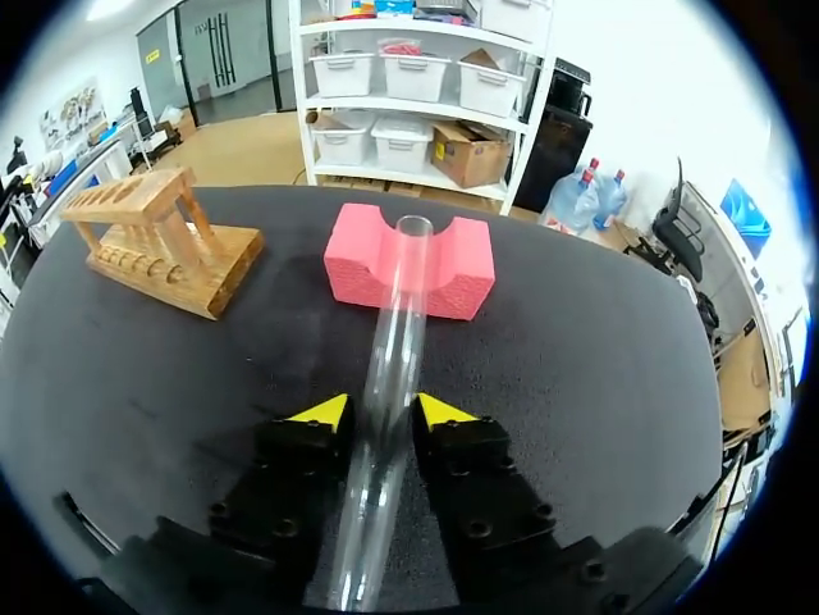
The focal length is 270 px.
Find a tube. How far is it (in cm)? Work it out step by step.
Pixel: (381, 422)
Edges: (359, 410), (409, 418)
Span in the image = sqrt((409 - 359)**2 + (418 - 410)**2) = 51 px
Real span ~ 1.9 cm
Depth = focal length * real span / span in the image = 270 * 1.9 / 51 = 10.1 cm
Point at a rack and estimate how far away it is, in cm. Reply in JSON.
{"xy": [376, 101], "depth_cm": 99.9}
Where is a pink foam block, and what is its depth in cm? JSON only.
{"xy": [362, 249], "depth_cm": 12.9}
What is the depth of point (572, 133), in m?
1.007
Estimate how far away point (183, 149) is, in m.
2.122
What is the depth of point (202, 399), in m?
0.112
